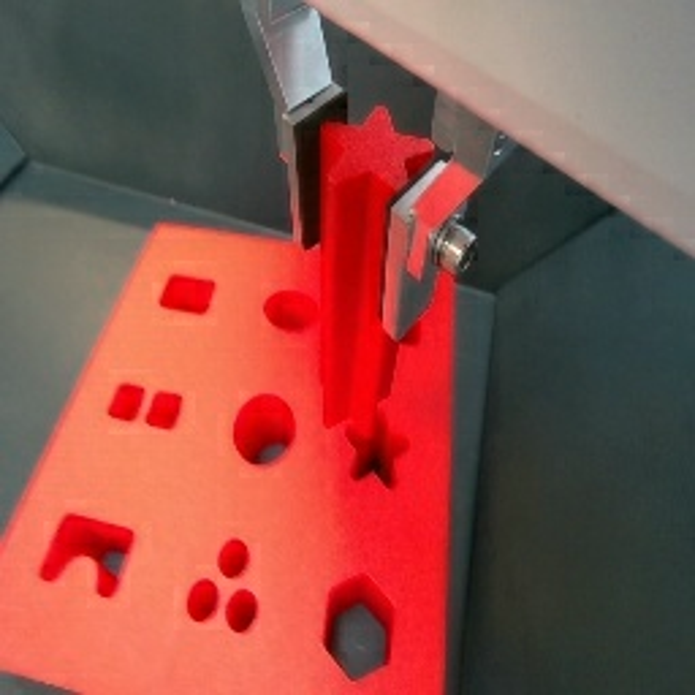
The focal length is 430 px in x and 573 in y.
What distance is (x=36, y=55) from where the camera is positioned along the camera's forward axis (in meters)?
0.39

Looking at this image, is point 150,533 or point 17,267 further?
point 17,267

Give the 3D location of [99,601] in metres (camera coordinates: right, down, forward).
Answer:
(-0.119, 0.094, 0.207)

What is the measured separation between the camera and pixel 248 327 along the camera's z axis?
0.28 meters

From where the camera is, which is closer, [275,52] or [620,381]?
[275,52]

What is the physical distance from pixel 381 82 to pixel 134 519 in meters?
0.27

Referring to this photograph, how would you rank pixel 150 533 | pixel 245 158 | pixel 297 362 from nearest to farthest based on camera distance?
pixel 150 533 < pixel 297 362 < pixel 245 158

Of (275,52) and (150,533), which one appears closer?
(275,52)

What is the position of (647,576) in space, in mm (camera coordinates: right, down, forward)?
(137, 77, 187)

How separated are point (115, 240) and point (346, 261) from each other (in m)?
0.34

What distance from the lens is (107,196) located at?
42.2cm

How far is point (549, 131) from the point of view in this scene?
0.220 feet

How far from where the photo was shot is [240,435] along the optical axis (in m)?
0.26

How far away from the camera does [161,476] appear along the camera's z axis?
23.7 centimetres

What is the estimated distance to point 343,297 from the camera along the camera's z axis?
0.491 feet

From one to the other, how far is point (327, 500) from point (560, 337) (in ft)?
0.58

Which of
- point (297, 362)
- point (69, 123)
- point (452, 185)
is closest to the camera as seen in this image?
point (452, 185)

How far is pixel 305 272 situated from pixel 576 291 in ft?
0.62

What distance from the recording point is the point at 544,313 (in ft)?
1.00

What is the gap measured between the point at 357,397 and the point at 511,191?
21.1 cm

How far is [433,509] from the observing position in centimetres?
22.9

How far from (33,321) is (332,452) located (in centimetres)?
28.0

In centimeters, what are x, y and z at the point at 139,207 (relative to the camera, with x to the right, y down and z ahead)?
(-19.6, -10.3, 41.4)
